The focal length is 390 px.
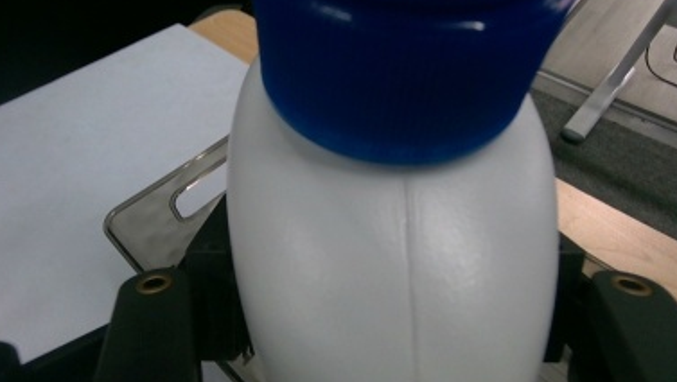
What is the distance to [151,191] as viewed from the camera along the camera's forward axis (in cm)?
21.0

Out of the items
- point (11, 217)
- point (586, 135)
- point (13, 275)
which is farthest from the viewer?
point (586, 135)

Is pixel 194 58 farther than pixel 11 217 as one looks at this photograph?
Yes

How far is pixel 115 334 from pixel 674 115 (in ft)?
5.69

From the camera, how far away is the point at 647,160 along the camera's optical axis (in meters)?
1.20

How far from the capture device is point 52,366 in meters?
0.06

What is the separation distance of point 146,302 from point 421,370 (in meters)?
0.05

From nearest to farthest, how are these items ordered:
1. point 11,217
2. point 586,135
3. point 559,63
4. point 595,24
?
point 11,217 → point 586,135 → point 559,63 → point 595,24

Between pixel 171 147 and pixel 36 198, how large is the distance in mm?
107

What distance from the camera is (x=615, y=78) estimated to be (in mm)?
1355

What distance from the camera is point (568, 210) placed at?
32.5 cm

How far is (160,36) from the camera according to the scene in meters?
0.43

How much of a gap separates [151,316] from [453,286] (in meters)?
0.05

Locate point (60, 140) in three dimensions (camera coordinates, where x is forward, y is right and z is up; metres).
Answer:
(0.333, -0.243, 0.044)

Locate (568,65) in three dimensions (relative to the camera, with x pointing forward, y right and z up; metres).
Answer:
(1.483, 0.868, 0.476)

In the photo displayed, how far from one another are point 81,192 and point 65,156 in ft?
0.15

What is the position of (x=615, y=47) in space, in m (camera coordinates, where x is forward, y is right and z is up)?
(1.562, 1.098, 0.572)

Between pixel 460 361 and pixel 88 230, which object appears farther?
pixel 88 230

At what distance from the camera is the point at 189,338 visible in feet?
0.19

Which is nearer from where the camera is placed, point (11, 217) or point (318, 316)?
point (318, 316)

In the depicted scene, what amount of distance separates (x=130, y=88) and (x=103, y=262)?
0.19 meters

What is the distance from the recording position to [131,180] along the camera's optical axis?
309mm

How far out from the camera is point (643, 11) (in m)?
1.73
